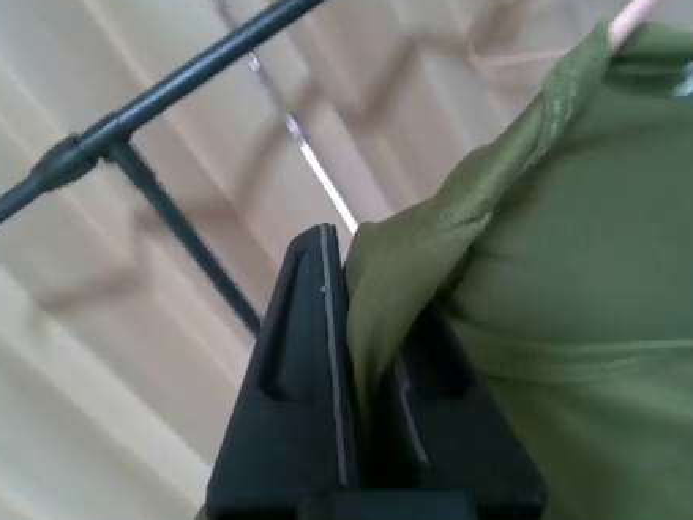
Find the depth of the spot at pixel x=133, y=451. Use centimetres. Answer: 77.3 cm, roughly.
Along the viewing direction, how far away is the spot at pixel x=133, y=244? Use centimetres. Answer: Maybe 66.2 cm.
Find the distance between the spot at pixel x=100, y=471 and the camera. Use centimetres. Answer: It's 77.6 cm away.
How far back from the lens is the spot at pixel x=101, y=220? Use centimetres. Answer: I'd say 64.0 cm.
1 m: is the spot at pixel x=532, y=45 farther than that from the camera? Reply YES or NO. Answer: NO
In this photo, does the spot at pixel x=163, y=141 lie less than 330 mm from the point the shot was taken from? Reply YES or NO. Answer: NO
